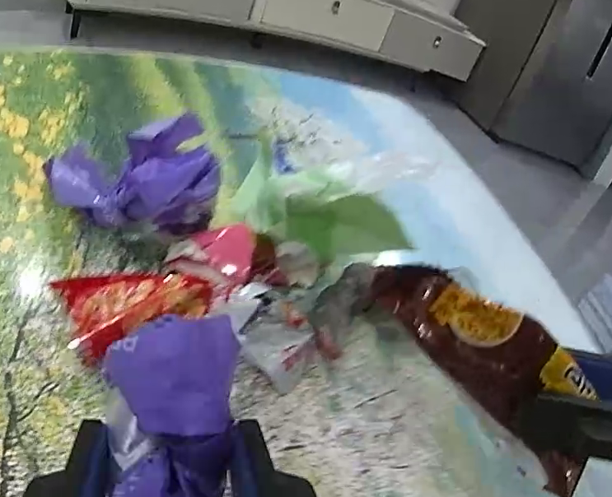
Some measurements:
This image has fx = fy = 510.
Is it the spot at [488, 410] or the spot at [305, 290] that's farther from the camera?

the spot at [305, 290]

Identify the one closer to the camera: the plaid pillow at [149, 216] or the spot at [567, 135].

The camera can't see the plaid pillow from here.

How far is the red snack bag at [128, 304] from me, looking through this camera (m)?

0.188 m

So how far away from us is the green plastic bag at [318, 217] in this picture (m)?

0.225 m

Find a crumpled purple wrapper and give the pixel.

[169, 406]

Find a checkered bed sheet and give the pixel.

I can't tell, because I don't see any checkered bed sheet.

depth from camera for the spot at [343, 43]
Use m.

1.970 m

